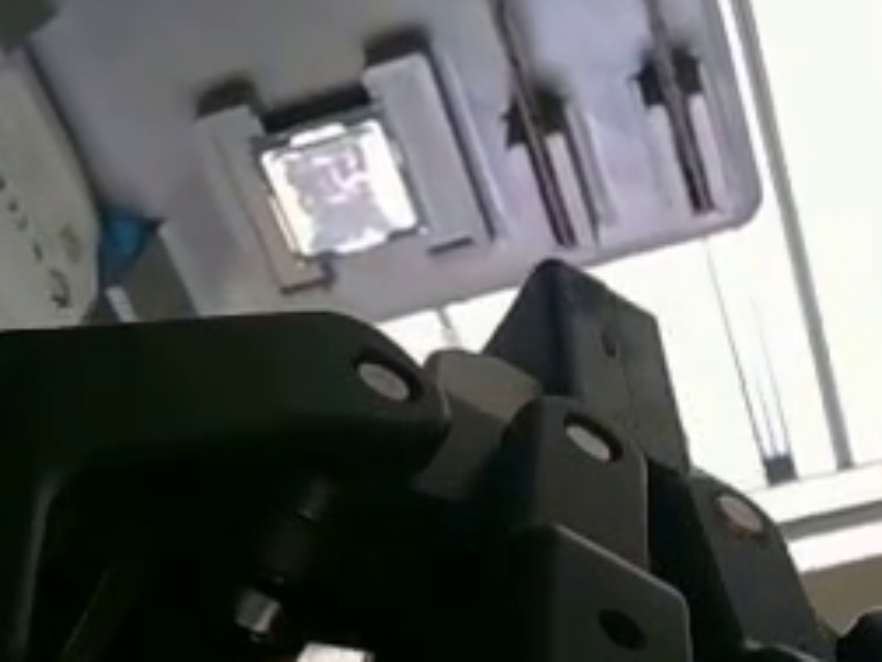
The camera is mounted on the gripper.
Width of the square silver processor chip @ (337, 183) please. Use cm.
~3.5 cm

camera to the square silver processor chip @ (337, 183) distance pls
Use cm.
~35.7 cm

